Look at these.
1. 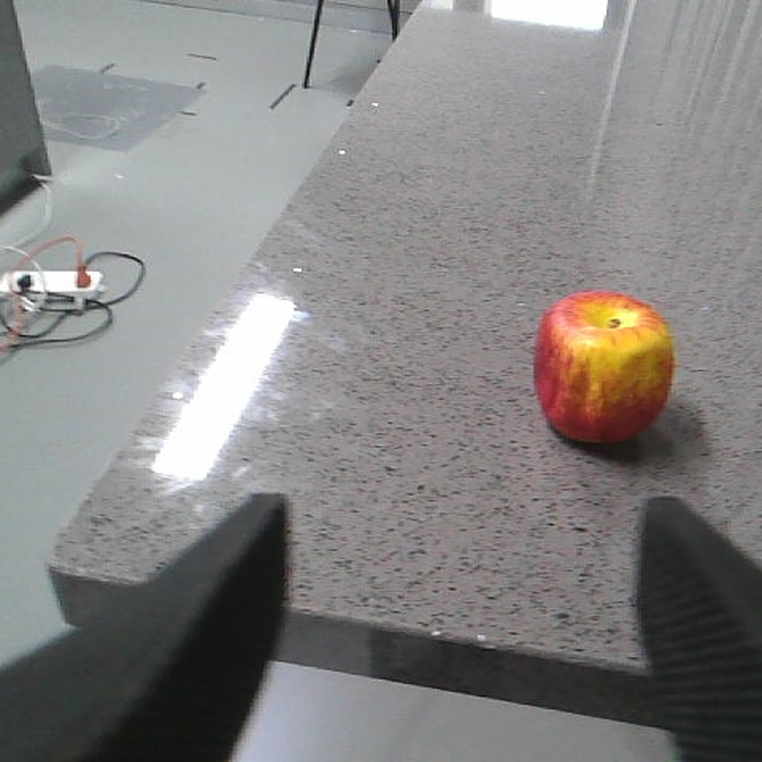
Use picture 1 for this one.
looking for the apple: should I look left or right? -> right
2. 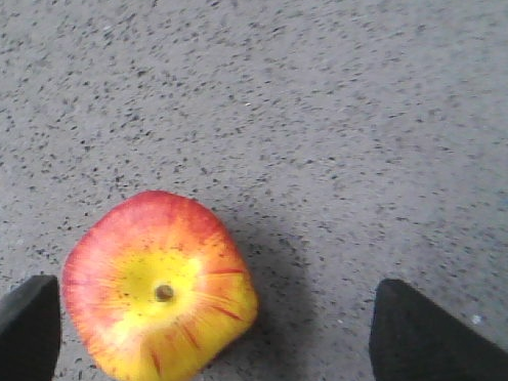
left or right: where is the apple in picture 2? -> left
